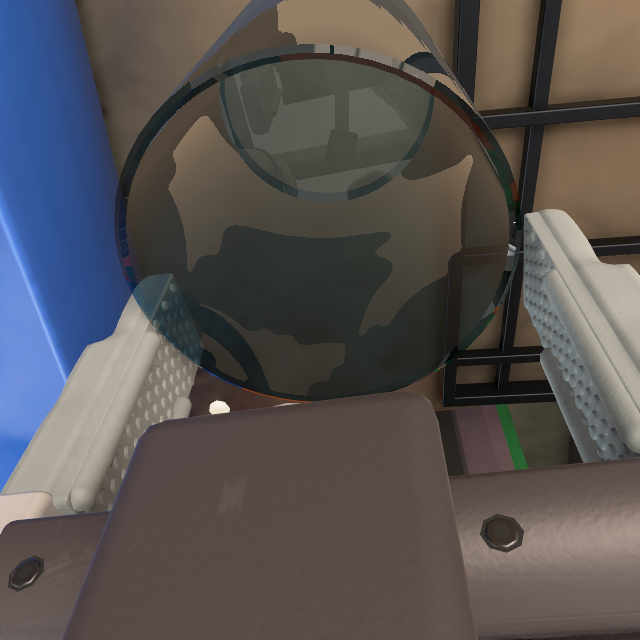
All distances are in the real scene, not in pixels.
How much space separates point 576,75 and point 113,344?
0.668 ft

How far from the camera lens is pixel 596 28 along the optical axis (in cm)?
21.2

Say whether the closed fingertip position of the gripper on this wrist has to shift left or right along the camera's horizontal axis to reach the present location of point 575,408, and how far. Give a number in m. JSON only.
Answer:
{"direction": "right", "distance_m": 0.046}

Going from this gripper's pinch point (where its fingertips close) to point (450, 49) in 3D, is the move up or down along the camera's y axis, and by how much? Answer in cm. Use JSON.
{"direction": "up", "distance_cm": 9.6}

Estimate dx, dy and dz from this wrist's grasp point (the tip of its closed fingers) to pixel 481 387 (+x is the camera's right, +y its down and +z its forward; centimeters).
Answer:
(8.4, 4.8, 16.2)

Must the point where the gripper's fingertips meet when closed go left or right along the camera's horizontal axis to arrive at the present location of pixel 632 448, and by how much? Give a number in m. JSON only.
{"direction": "right", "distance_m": 0.040}

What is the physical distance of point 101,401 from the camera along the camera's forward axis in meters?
0.116

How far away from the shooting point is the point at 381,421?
2.08 inches

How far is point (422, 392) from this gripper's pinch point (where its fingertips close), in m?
0.187

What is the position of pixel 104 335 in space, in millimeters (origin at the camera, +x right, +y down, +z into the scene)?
(-90, 6, 234)

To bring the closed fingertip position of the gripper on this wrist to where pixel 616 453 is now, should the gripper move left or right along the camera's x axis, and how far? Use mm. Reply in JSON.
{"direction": "right", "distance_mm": 45}

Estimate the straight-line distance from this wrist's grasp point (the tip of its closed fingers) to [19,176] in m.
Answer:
0.106

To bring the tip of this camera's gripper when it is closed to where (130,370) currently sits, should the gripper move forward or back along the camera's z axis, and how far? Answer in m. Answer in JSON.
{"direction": "back", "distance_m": 0.034}

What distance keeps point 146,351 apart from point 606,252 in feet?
0.717

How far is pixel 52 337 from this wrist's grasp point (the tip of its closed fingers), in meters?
0.109

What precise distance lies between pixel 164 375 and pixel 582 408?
97 mm

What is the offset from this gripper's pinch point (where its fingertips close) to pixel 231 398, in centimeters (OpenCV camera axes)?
(-6.1, 5.7, 18.0)

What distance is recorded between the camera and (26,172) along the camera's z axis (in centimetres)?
17.5

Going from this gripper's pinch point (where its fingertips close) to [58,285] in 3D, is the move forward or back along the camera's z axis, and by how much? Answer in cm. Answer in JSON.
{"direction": "forward", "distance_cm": 3.8}

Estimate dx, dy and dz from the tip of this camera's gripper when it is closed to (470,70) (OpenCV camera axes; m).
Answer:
(0.049, -0.085, 0.054)
